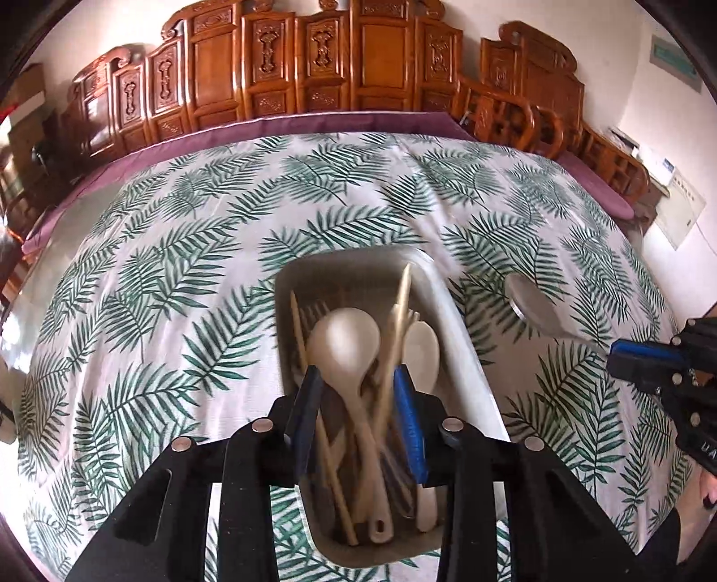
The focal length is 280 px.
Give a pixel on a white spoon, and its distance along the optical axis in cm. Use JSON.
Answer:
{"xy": [421, 345], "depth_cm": 20.0}

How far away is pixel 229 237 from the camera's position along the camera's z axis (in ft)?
0.96

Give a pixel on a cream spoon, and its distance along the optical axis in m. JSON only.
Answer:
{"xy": [345, 340], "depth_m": 0.179}

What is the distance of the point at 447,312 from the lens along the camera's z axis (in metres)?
0.19

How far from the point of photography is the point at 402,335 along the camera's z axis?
0.20 m

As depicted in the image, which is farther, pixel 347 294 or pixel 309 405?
pixel 347 294

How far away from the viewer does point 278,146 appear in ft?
1.45

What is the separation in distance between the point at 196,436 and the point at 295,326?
120 millimetres

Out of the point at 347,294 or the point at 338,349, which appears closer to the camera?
the point at 338,349

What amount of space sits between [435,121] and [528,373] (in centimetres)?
101.8

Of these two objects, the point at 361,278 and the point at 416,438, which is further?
the point at 361,278

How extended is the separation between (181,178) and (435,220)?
438 millimetres

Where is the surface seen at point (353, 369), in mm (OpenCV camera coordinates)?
(-3, 42, 175)

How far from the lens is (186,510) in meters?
0.04

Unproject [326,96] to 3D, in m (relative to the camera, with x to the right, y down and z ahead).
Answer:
(-0.131, -0.847, 0.881)

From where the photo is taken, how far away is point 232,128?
808 mm

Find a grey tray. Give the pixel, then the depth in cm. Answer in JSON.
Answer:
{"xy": [341, 269], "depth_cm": 21.6}

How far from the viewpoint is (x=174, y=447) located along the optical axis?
6.3 centimetres

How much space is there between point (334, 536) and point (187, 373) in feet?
0.56

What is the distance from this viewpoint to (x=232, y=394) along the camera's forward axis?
0.19 metres

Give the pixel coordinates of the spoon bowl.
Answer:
[533, 305]
